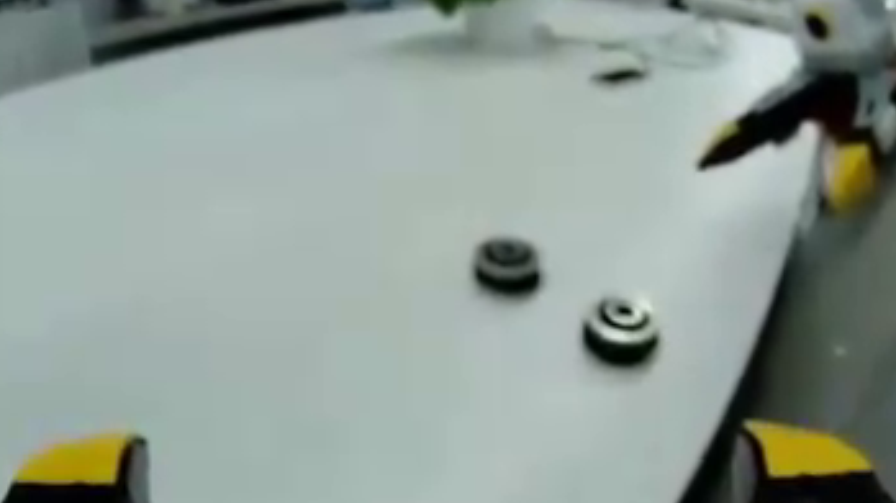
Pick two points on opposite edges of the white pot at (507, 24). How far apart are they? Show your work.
Physical size ≈ 14.1 cm
Opposite edges: (465, 20), (540, 20)
Apparent size = 540 - 465 = 75 px
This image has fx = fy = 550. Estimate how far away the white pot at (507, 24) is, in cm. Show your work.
Depth = focal length * physical size / apparent size = 550 * 14.1 / 75 = 103.4 cm
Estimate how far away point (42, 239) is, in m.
0.37
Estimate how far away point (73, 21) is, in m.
1.05
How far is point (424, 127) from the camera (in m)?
0.60
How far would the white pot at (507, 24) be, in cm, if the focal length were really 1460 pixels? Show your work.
Depth = focal length * physical size / apparent size = 1460 * 14.1 / 75 = 274.5 cm
